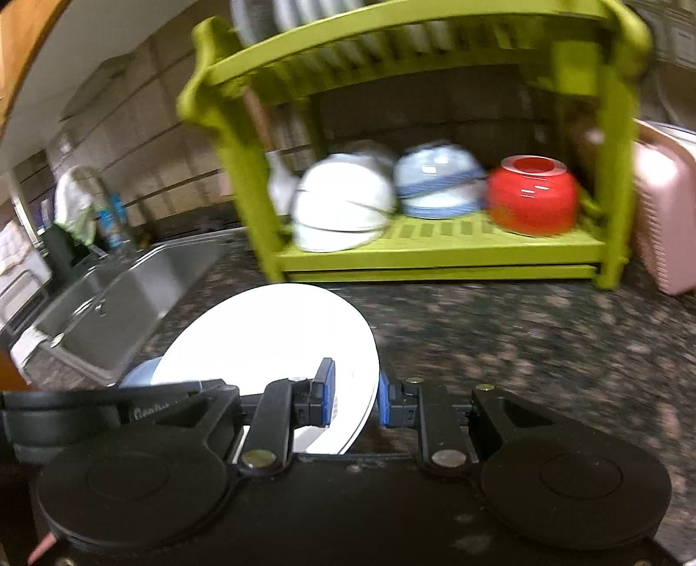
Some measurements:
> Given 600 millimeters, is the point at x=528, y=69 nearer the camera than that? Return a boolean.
True
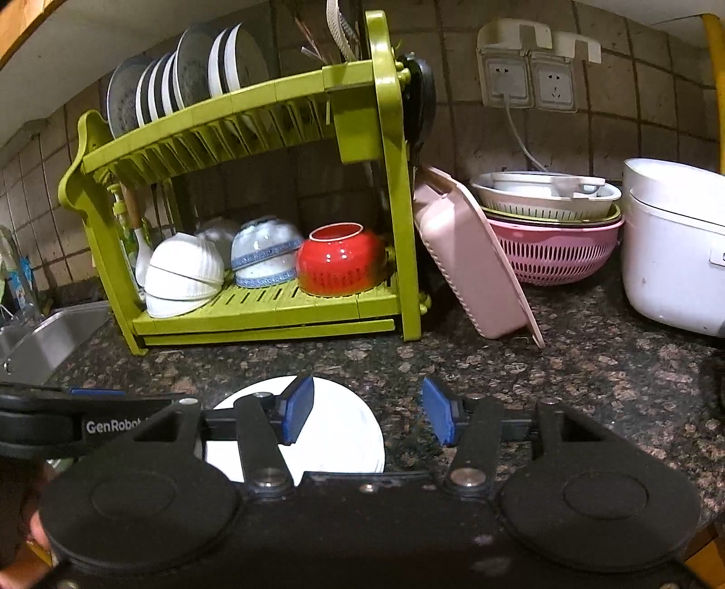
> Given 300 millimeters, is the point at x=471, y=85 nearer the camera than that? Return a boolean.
False
